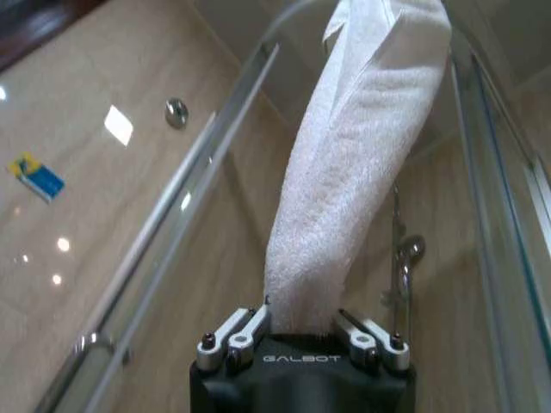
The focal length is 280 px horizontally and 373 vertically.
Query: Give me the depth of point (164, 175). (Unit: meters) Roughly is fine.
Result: From where the picture was taken, point (164, 175) is about 1.05 meters away.
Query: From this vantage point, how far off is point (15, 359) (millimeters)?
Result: From where the picture was taken, point (15, 359) is about 670 millimeters away.
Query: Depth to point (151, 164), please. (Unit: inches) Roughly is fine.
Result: The z-distance from the camera to point (151, 164) is 40 inches.
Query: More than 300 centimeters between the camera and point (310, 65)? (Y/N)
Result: N
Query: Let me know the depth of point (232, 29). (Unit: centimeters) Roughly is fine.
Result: Point (232, 29) has a depth from the camera of 137 centimeters.
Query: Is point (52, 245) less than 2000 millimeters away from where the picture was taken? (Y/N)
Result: Y
